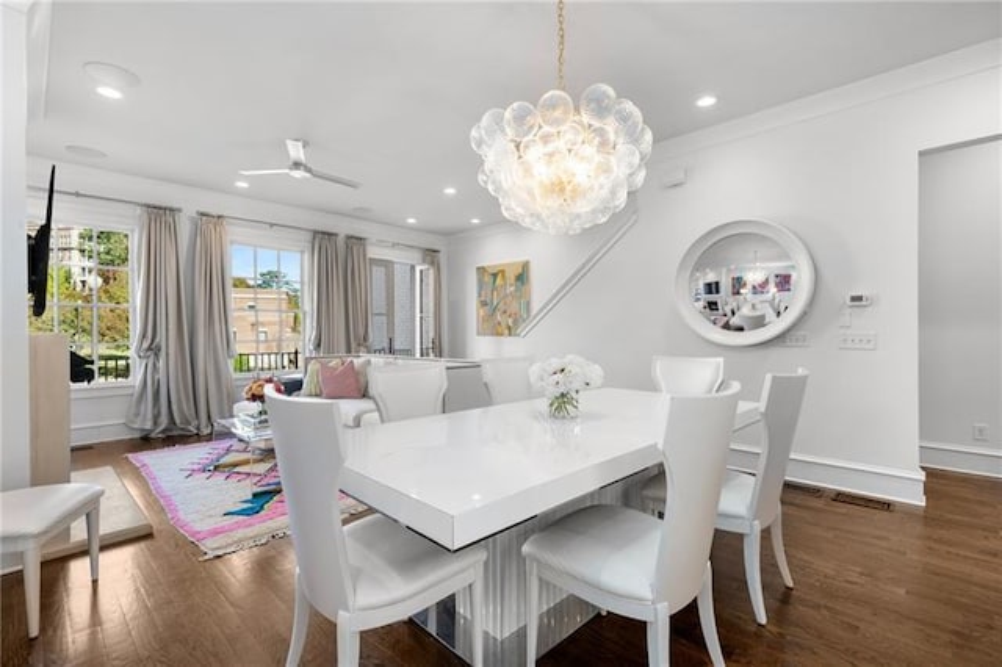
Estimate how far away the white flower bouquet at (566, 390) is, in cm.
202.9
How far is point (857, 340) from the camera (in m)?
3.094
